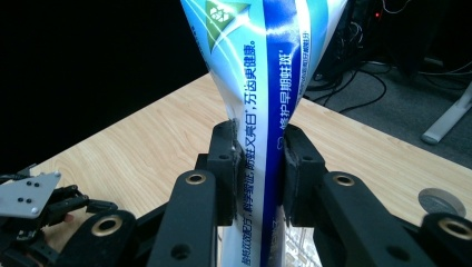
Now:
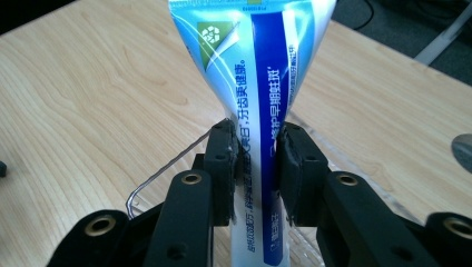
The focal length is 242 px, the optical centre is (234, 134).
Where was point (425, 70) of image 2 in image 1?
[399, 142]
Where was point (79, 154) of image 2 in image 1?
[158, 202]
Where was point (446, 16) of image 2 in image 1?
[458, 87]
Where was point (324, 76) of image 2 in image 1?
[323, 148]
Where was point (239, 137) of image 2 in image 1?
moved
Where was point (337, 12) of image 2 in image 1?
[352, 89]
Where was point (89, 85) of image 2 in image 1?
[163, 157]
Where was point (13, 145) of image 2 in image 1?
[118, 196]
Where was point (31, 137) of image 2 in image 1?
[128, 191]
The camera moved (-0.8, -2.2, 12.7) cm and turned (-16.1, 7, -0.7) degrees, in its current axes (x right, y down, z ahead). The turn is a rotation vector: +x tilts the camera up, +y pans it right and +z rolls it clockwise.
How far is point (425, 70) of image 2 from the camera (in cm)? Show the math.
Match in image 1: (399, 142)
Lens distortion: small
With the camera's turn undone = (399, 142) rotated by (16.1, -7, 0.7) degrees = (363, 76)
Disparity in x = 363 - 425 = -62 px
Pixels from centre = 363 - 234 = 129 px
Depth = (focal length * move right - pixels from centre * move ahead) / disparity = (242 * (-0.8) - 129 * 12.7) / (-62) = (-193.6 - 1638.3) / (-62) = -1831.9 / (-62) = 29.5 cm
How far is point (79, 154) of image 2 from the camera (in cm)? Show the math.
Match in image 1: (158, 202)
Lens distortion: small
With the camera's turn undone = (158, 202) rotated by (16.1, -7, 0.7) degrees = (127, 133)
Disparity in x = 127 - 79 = 48 px
Pixels from centre = 127 - 234 = -107 px
Depth = (focal length * move right - pixels from centre * move ahead) / disparity = (242 * (-0.8) - (-107) * 12.7) / 48 = (-193.6 - (-1358.9)) / 48 = 1165.3 / 48 = 24.3 cm
